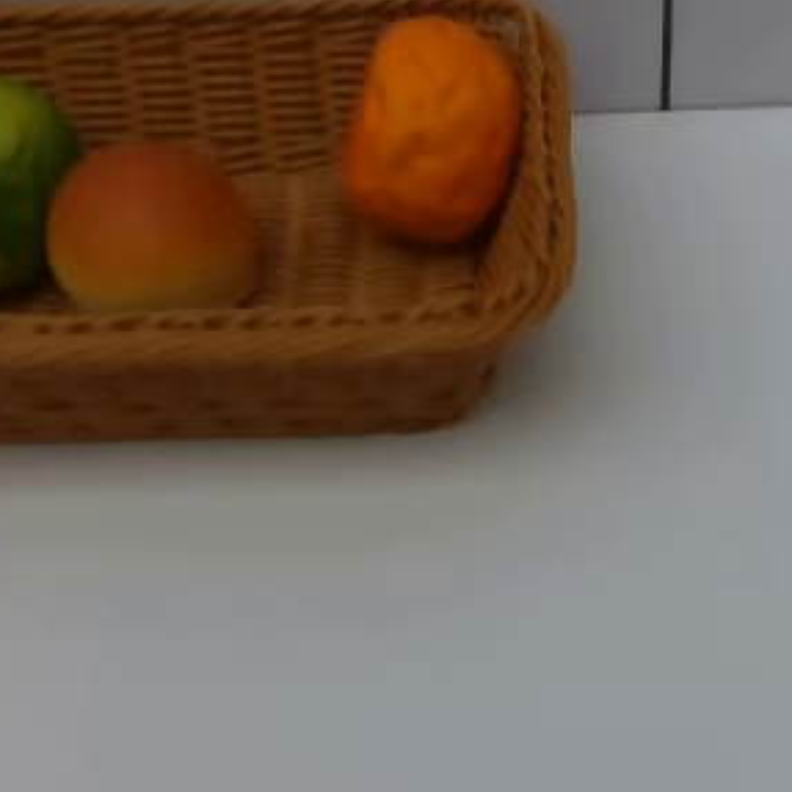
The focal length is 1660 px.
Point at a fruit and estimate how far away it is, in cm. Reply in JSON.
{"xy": [440, 109], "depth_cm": 54.5}
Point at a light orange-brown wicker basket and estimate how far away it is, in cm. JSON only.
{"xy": [365, 332], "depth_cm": 48.2}
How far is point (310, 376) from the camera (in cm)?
51.2
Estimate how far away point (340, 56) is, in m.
0.613
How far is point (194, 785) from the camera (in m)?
0.458
